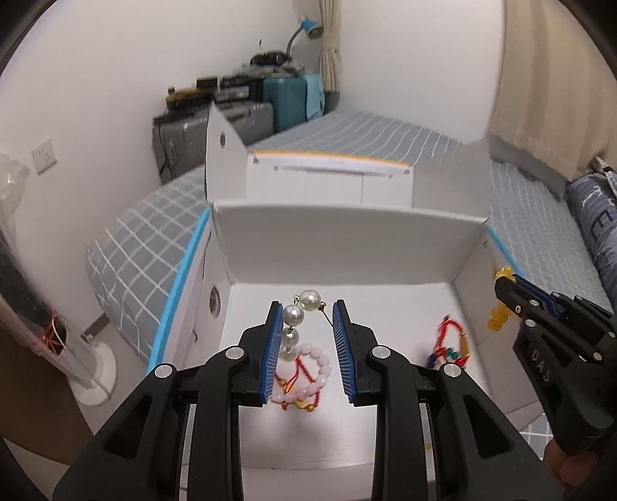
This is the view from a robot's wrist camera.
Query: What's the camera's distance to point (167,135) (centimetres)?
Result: The camera is 59.9 centimetres from point (167,135).
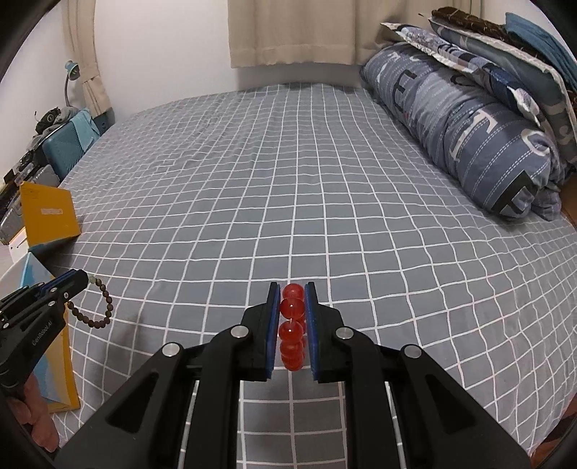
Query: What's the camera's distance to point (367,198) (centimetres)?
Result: The camera is 38.5 centimetres from point (367,198).
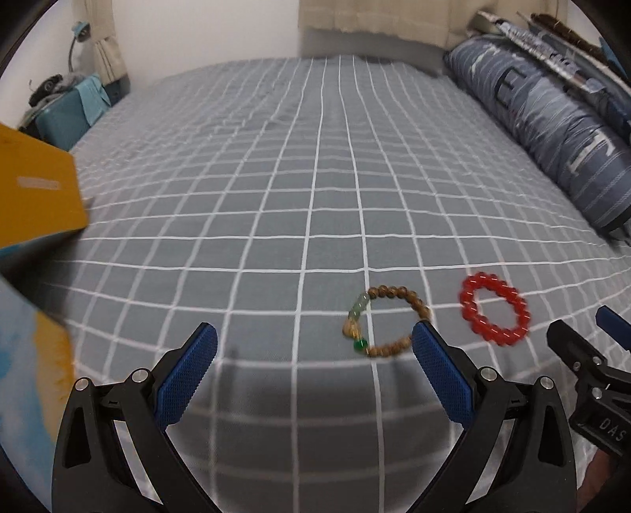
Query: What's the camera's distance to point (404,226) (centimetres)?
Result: The camera is 22.1 centimetres from point (404,226).
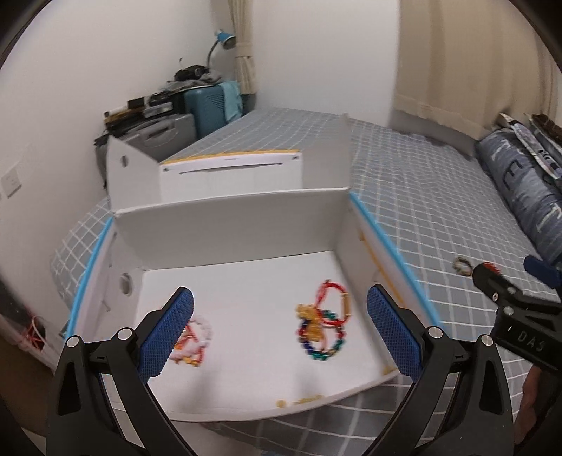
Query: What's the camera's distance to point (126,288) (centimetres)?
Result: The camera is 23.9 centimetres from point (126,288).
